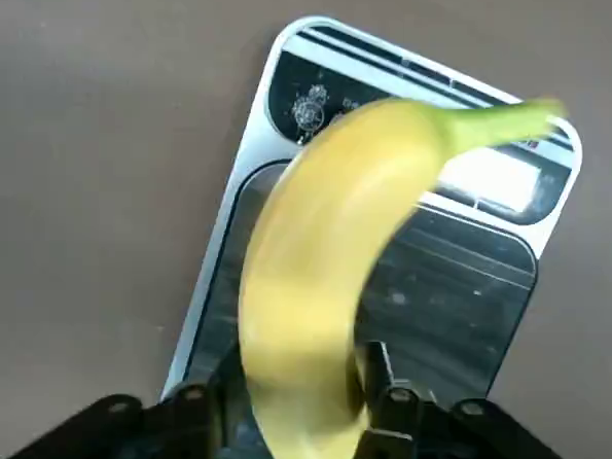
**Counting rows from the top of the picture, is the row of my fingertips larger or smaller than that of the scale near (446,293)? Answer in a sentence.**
The row number is larger for the fingertips.

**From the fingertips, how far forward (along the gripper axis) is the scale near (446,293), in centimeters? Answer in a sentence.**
Along the gripper's pointing direction, the scale near (446,293) lies ahead of the fingertips by 3.2 centimeters.

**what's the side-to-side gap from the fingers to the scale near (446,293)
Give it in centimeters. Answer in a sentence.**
The left/right displacement of the scale near (446,293) relative to the tool tip is 6.1 centimeters to the right.

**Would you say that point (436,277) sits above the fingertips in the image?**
Yes.

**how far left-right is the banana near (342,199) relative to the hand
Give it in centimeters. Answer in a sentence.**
With respect to the gripper tips, the lateral displacement of the banana near (342,199) is 1.2 centimeters to the right.

